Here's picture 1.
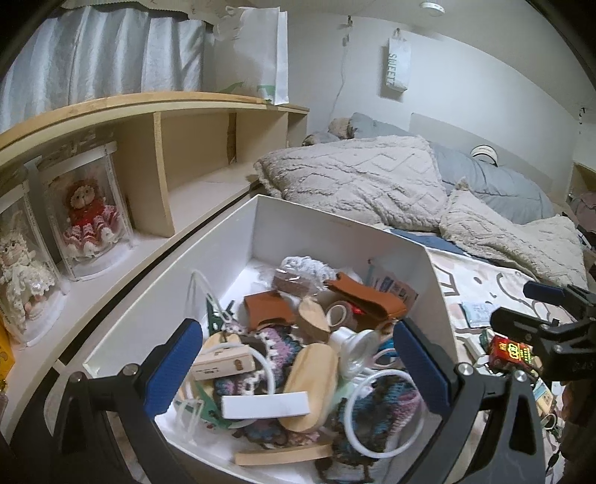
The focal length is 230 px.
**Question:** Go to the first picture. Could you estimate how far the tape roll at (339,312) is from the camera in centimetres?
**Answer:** 26.5 cm

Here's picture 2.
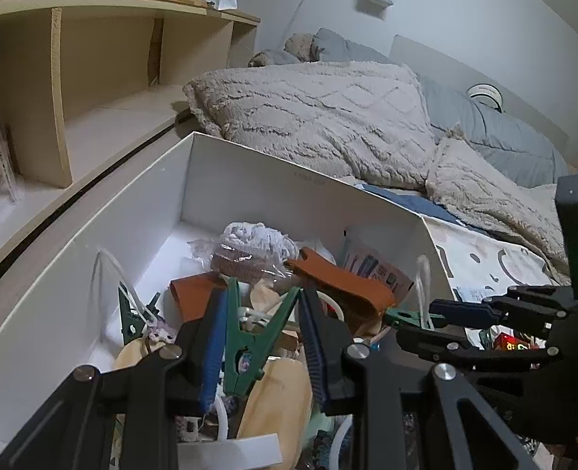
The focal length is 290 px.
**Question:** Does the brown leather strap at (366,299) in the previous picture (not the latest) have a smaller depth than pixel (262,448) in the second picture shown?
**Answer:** Nope

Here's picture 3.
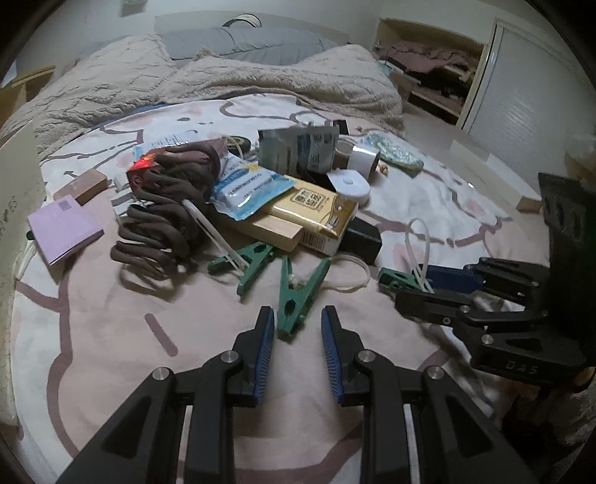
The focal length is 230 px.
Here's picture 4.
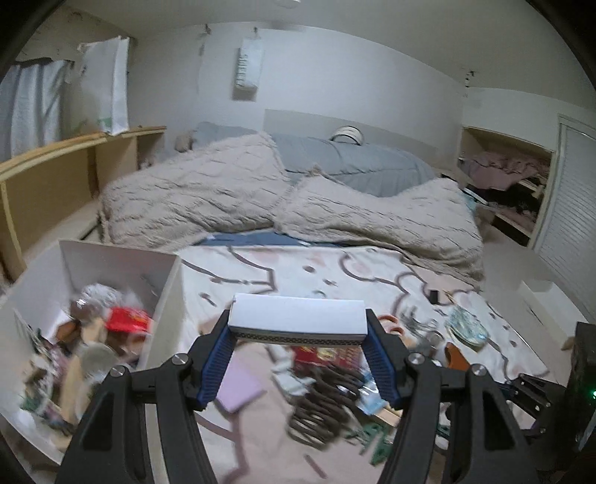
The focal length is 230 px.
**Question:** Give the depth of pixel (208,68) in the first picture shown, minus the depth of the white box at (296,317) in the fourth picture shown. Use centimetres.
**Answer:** 48.0 cm

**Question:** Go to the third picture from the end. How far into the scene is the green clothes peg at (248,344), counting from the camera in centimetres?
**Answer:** 11.0 cm

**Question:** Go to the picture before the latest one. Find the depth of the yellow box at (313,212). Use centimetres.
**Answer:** 16.4 cm

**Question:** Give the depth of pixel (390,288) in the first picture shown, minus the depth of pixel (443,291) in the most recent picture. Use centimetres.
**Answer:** -18.1 cm

